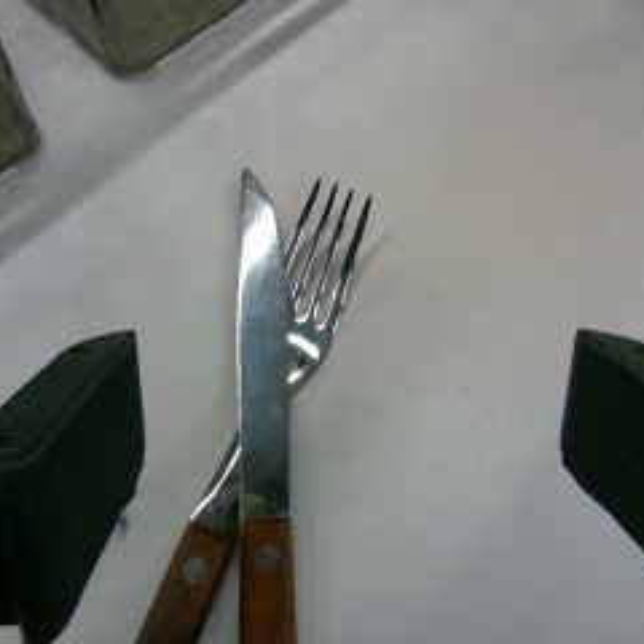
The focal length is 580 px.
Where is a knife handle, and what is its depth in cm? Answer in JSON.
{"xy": [266, 532], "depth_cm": 14.9}
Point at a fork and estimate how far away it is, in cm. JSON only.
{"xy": [317, 280], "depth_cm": 18.5}
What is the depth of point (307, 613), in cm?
15.1
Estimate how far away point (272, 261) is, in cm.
18.2
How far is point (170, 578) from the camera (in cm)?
14.4
